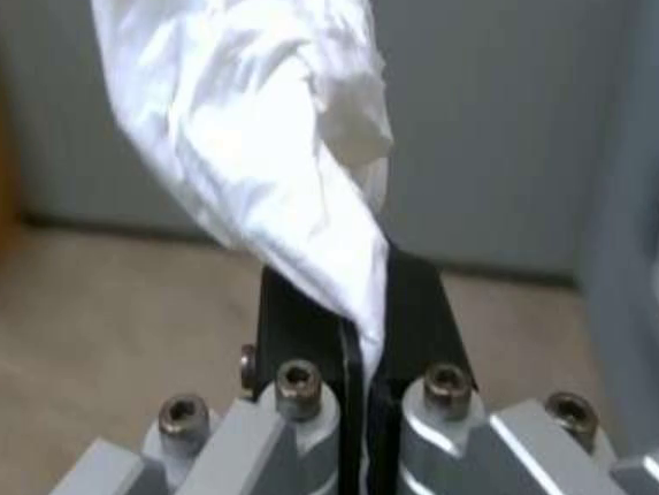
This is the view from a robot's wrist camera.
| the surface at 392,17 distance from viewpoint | 0.785 metres |
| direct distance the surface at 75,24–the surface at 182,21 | 0.831 metres |
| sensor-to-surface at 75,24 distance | 0.844 metres |
